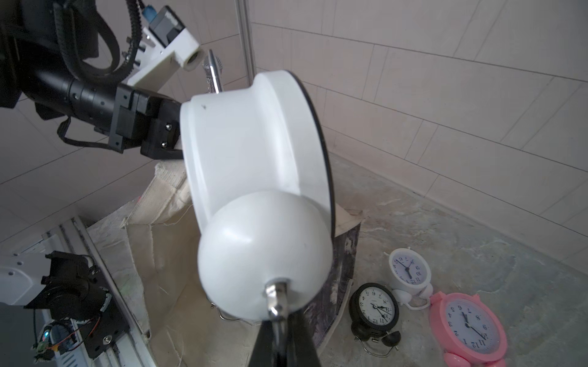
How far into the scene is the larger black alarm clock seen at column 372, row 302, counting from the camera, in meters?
0.41 meters
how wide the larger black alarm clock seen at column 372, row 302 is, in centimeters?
9 centimeters
